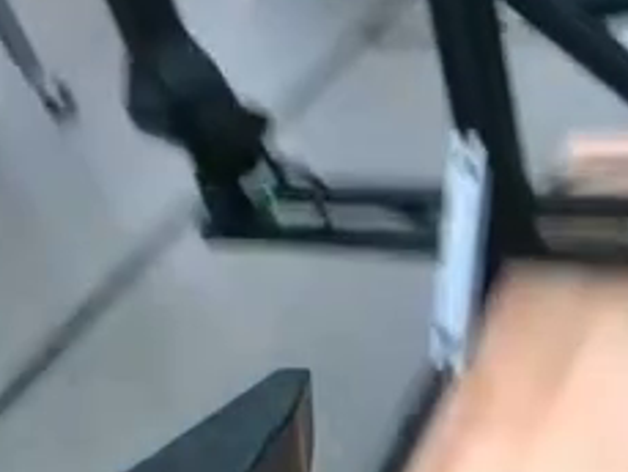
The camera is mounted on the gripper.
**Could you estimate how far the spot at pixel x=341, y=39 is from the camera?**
~3.294 m

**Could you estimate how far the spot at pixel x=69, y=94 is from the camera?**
~3.461 m

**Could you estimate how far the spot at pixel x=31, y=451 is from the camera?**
~1.867 m

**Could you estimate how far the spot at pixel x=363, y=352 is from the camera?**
~1.789 m

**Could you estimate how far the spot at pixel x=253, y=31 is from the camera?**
~3.559 m

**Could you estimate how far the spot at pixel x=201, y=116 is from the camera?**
~0.682 m

